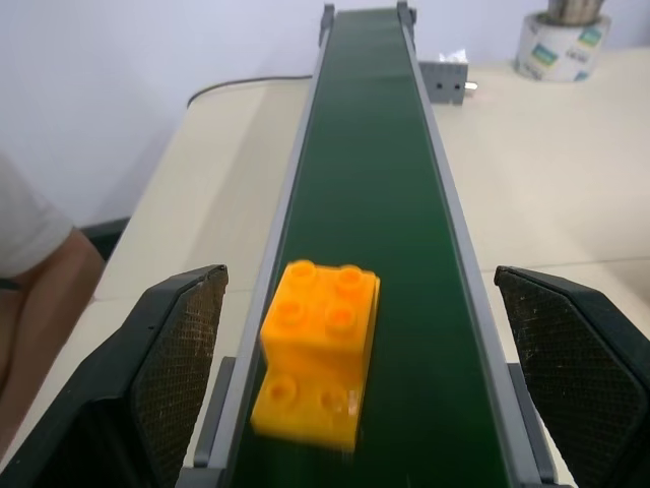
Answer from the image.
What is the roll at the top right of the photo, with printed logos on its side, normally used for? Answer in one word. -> Sealing
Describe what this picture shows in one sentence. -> Two black gripper fingers are open on either side of a green conveyor belt carrying a stepped yellow-orange toy brick piece, with a pale table beneath and part of a person at the left.
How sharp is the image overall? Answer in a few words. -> Slightly blurry
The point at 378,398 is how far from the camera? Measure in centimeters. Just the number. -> 11.6
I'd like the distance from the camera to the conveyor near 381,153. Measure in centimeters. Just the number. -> 22.9
